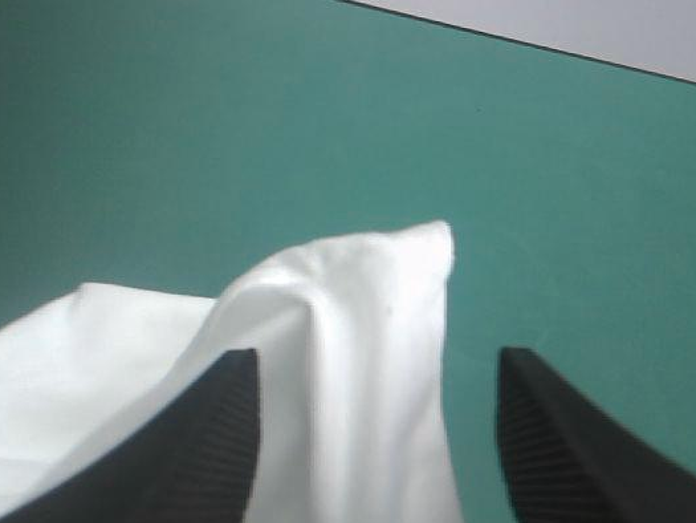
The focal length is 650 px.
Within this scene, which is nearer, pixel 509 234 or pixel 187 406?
pixel 187 406

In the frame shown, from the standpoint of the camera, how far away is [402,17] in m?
0.314

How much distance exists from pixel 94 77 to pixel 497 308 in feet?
0.615

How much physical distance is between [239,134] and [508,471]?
19.1 cm

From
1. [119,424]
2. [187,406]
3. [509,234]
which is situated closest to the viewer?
[187,406]

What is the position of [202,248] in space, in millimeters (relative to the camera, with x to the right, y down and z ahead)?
(-55, -5, 248)

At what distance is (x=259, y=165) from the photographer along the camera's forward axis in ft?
0.875

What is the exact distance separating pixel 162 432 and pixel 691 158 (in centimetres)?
32.1

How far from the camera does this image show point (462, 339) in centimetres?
26.3

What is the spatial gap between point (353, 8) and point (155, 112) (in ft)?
0.361

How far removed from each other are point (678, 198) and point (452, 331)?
0.477ft

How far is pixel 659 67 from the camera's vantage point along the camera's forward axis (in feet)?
1.139

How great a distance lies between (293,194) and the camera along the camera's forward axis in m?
0.266

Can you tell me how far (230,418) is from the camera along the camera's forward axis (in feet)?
0.337

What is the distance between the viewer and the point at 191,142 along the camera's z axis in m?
0.263

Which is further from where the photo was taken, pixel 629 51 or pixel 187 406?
pixel 629 51

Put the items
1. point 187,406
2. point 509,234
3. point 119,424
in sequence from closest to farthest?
1. point 187,406
2. point 119,424
3. point 509,234

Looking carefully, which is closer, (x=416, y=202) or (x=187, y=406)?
(x=187, y=406)

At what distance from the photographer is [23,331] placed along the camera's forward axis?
215 mm

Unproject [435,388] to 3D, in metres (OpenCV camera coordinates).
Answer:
(0.033, 0.047, 0.248)

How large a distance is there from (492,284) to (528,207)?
1.73 inches

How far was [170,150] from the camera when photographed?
259 mm

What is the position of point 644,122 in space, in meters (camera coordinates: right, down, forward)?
(0.153, -0.071, 0.331)
